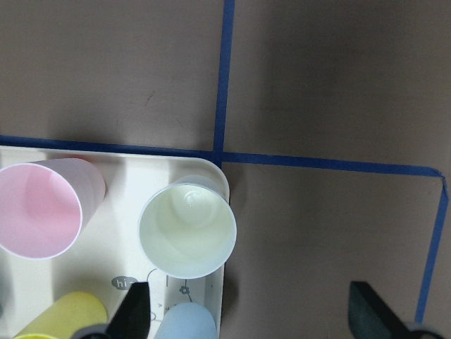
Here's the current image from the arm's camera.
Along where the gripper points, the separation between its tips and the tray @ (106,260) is 7.0 in.
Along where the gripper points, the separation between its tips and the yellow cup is 5.5 in.
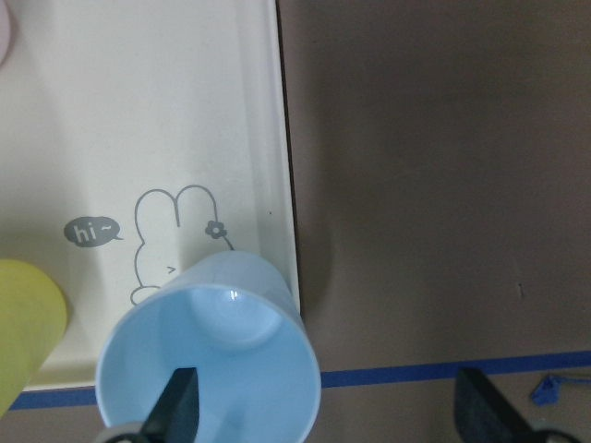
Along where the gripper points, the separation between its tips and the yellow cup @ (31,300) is 1.4 in.
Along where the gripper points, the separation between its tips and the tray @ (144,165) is 2.5 in.
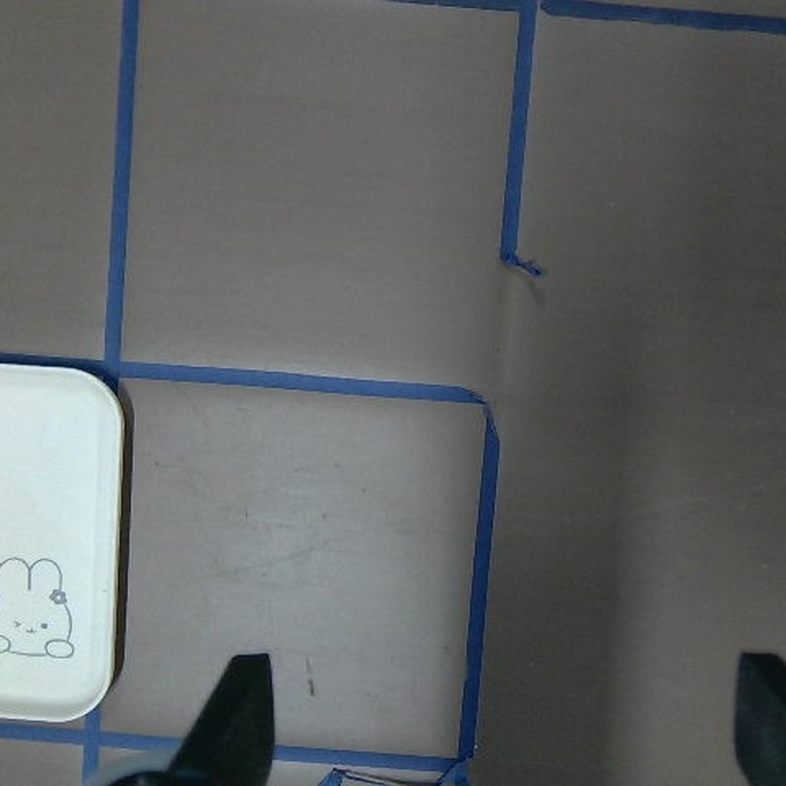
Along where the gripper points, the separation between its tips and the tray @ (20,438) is 12.3 in.
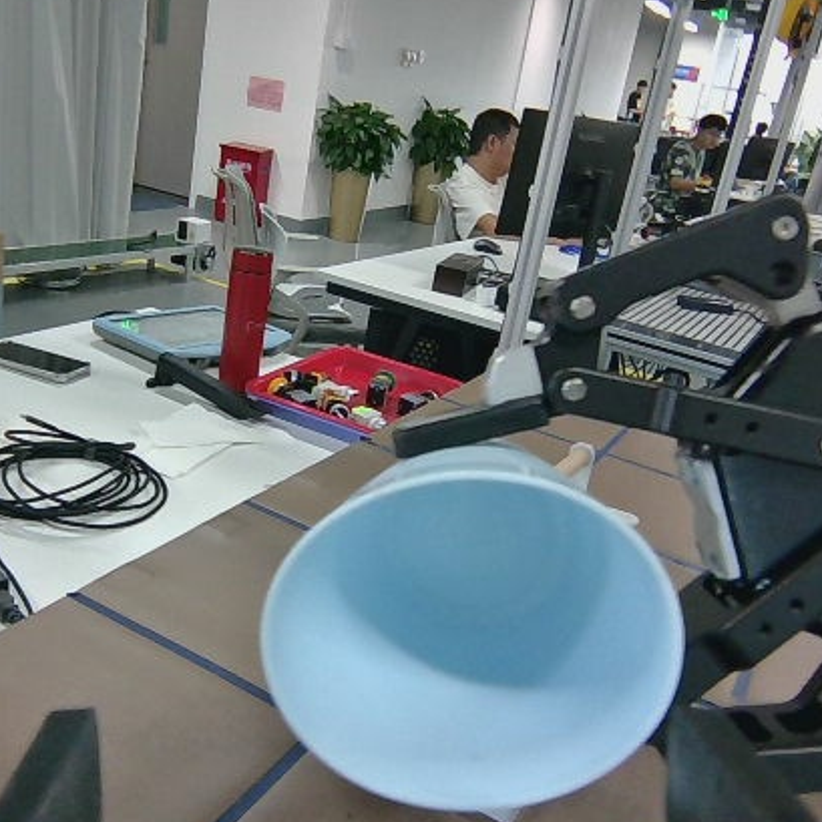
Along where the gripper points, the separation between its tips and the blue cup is 3.1 in.
